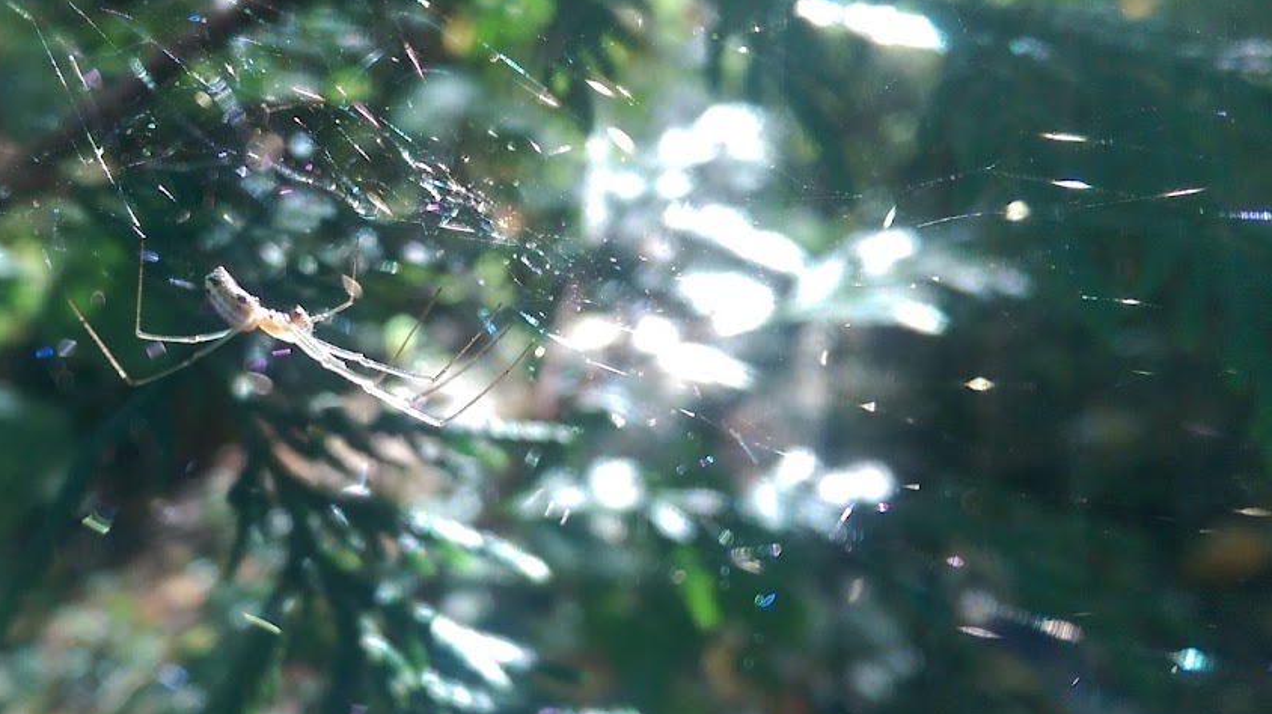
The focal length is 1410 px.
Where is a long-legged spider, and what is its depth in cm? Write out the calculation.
Location: (287, 333)
Opposite edges: (70, 305), (493, 383)
Size in pixels = √((493 - 70)² + (383 - 305)²) = 430 px
Real size ≈ 2.8 cm
Depth = focal length × real size / size in pixels = 1410 × 2.8 / 430 = 9.2 cm
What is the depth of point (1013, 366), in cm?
10.3
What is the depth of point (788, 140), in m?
0.093
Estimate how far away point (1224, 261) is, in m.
0.084
